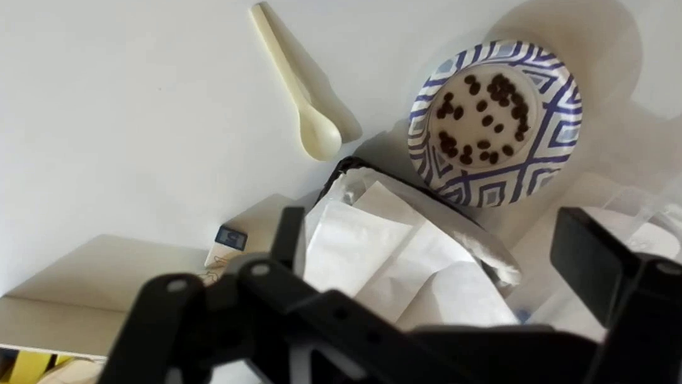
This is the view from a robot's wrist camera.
Operator: Taking depth into account, what's the distance between pixel [142, 309] and pixel [331, 337]?
Robot: 4.5 cm
Operator: In this image, which is closer: pixel [482, 110] or pixel [55, 310]?
Robot: pixel [482, 110]
Operator: Give me the depth of pixel [142, 309].
Robot: 10.2 cm
Operator: Measure pixel [551, 174] to pixel [55, 310], straight line.
Robot: 51.4 cm
Operator: Please tell me whether pixel [301, 133] or pixel [331, 337] is farther from the camera.
Robot: pixel [301, 133]
